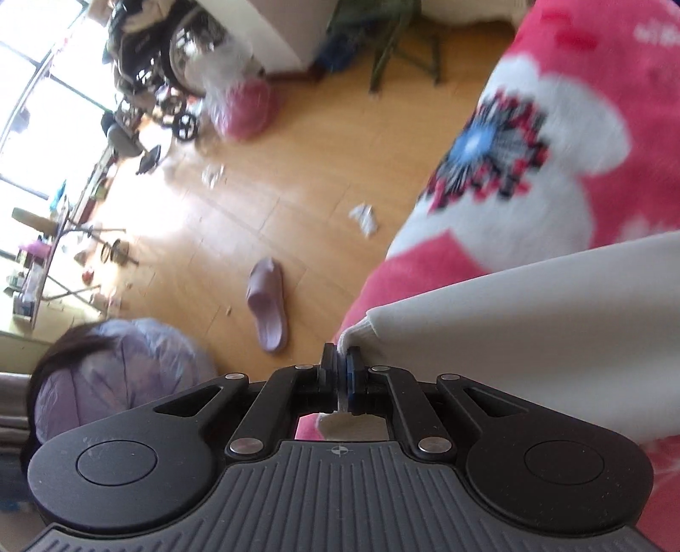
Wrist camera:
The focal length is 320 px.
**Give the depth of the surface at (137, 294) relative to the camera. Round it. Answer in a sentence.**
The depth of the surface at (137, 294) is 149 cm.

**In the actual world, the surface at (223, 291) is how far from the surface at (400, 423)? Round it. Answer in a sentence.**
The segment joining the surface at (223, 291) and the surface at (400, 423) has a length of 121 cm.

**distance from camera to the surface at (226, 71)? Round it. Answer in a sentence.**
The surface at (226, 71) is at a depth of 109 cm.

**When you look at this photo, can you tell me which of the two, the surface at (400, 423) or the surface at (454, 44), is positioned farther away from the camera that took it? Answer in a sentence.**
Between the surface at (400, 423) and the surface at (454, 44), the more distant from the lens is the surface at (454, 44).

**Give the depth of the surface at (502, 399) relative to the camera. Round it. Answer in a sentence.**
The scene depth at the surface at (502, 399) is 8 cm.

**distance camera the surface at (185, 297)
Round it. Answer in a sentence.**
The depth of the surface at (185, 297) is 129 cm.

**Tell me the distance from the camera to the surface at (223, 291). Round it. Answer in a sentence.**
The surface at (223, 291) lies at roughly 118 cm from the camera.

